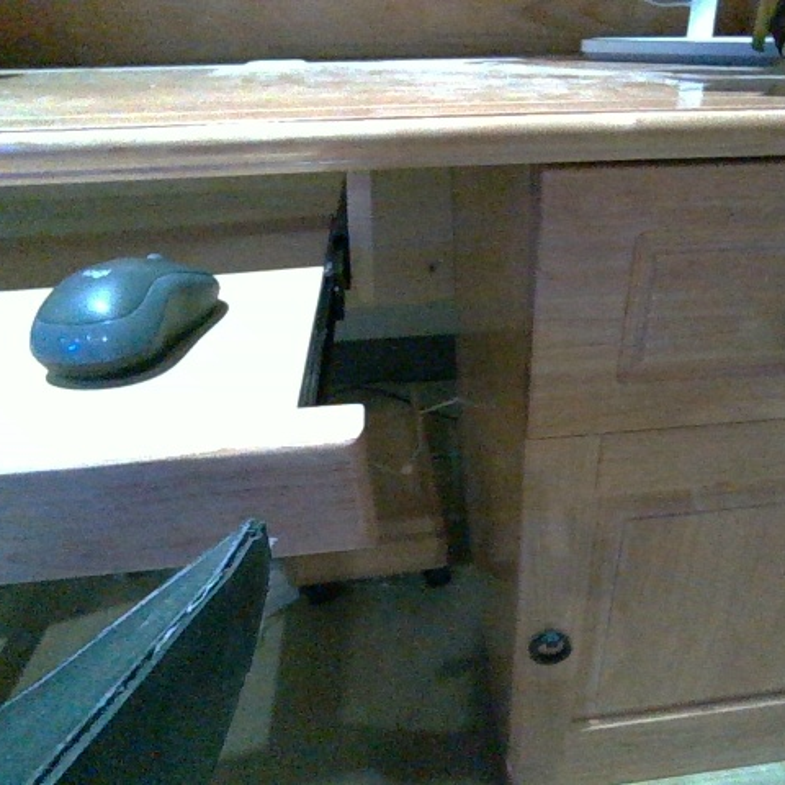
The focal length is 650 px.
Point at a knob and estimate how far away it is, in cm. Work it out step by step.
Location: (550, 645)
Opposite edges: (529, 646), (571, 646)
Apparent size = 571 − 529 = 42 px
Physical size ≈ 4.4 cm
Depth = focal length × physical size ÷ apparent size = 650 × 4.4 ÷ 42 = 68.1 cm
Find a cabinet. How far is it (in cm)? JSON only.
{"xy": [738, 489], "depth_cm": 56.3}
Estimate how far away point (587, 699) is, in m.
0.706
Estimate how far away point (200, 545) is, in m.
0.220
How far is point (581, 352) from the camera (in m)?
0.457
